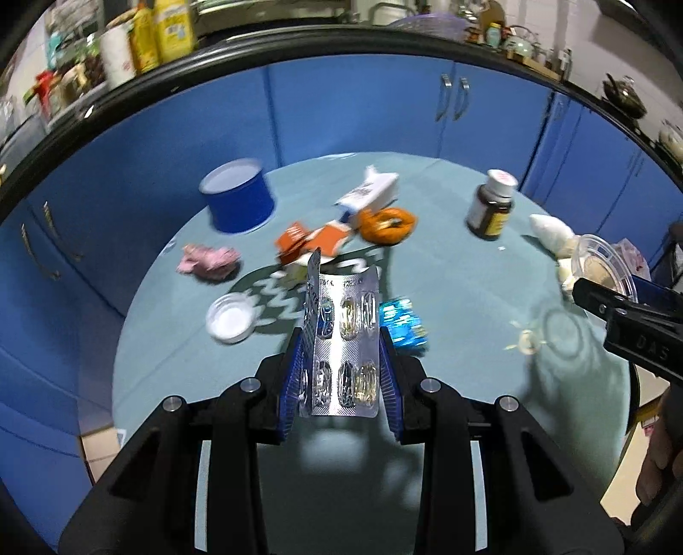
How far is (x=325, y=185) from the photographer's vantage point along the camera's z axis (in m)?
0.315

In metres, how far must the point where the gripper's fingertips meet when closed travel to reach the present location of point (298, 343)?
0.035

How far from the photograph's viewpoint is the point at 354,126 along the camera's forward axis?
379mm

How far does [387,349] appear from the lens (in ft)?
0.321

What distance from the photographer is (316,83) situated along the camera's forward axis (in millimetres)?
292

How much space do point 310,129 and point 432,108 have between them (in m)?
0.269

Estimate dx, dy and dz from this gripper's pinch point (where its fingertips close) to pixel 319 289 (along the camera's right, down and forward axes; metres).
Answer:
(-0.010, -0.028, 0.001)

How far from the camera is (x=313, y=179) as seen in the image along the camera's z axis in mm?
326

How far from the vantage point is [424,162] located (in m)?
0.357

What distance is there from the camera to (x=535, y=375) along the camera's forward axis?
160 millimetres

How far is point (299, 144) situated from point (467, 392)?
1.225ft

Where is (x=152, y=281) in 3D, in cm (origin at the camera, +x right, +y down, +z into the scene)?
(-20.0, 0.7, 22.9)

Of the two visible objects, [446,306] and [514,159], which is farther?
[514,159]

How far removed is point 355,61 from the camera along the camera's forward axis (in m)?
0.289

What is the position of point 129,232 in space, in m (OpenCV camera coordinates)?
(-0.297, -0.061, 0.279)

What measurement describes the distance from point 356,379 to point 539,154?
127.9 cm

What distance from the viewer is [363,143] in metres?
0.412

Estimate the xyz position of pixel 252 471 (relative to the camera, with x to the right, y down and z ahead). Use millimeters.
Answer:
(-21, 46, 46)

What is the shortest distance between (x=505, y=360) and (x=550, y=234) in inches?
6.29

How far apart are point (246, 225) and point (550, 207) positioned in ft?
5.414

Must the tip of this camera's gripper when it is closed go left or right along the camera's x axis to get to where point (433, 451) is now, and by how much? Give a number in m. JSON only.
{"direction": "right", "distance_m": 0.023}

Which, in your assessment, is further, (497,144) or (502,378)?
(497,144)

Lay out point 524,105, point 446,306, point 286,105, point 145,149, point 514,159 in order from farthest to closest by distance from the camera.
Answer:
point 514,159, point 524,105, point 286,105, point 145,149, point 446,306

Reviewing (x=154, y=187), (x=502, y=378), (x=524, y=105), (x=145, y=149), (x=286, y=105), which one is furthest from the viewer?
(x=524, y=105)

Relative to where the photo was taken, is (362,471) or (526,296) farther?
(526,296)

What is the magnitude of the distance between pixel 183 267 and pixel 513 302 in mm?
318

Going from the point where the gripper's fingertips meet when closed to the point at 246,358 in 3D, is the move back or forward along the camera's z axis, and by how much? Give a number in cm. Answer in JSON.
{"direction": "forward", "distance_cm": 5.1}
